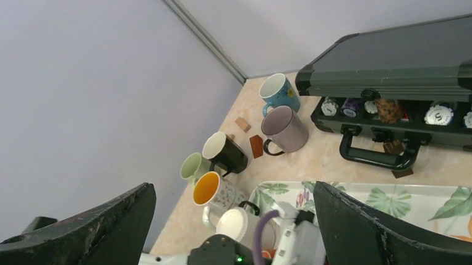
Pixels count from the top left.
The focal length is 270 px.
Prompt: how far r the fingers from the tray at (451, 210)
No need to be exact. Answer in a sentence.
Response: The tray at (451, 210) is 41 centimetres away.

Prompt: Estimate the left/right move needed to align the gripper with the case at (422, 63). No need to be exact. Answer in a sentence.
Response: It's 27 centimetres right.

Prompt: Depth to the white mug at (216, 194), please. No need to be exact. Tell me briefly.
Response: 59 centimetres.

Prompt: Where along the depth axis is the case at (422, 63), counting from the camera? No need to be exact. Tell me briefly.
Response: Roughly 39 centimetres.

Prompt: In which lateral direction, left or right, does the white mug at (216, 194) sit relative to the gripper? Answer in a sentence.
Response: The answer is left.

